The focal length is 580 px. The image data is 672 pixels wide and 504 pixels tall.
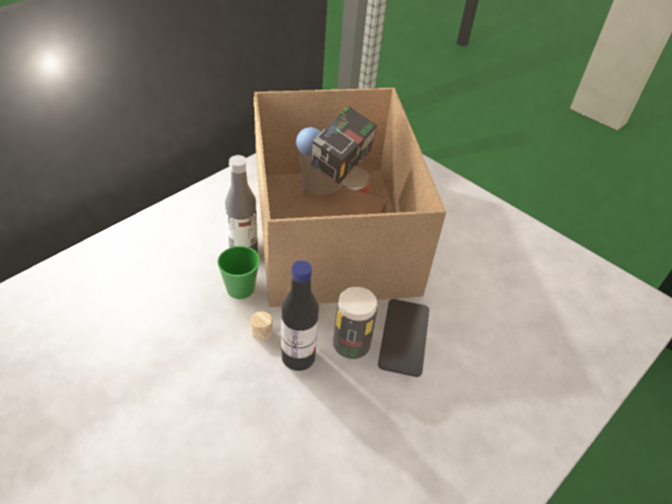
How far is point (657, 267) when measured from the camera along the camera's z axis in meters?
2.378

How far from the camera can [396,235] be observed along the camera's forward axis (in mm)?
1010

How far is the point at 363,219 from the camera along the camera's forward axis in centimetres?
97.1

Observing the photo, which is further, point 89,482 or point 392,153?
point 392,153

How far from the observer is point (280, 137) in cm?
130.0

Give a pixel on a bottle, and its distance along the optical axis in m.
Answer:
[241,207], 1.074 m

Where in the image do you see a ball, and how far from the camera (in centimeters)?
(307, 140), 115.3 centimeters

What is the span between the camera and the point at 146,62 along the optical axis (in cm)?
117.7

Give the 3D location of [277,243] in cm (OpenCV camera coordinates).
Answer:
(-9.9, -1.4, 98.0)

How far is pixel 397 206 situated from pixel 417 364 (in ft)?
1.268

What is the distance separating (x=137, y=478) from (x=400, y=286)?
1.837 feet

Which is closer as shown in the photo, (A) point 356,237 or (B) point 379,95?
(A) point 356,237

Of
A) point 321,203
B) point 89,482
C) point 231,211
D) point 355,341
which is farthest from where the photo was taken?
point 321,203

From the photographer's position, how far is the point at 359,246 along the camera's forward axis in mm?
1016

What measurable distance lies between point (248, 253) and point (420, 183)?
0.349m

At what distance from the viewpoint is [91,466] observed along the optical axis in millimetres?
862

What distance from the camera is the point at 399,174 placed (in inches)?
48.93

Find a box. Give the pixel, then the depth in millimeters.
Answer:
(343, 144), 1102 millimeters

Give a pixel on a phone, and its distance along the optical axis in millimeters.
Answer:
(404, 338), 1061 millimeters

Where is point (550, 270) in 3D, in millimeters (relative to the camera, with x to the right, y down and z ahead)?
(438, 38, 1218)

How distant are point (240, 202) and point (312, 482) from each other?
1.637 ft
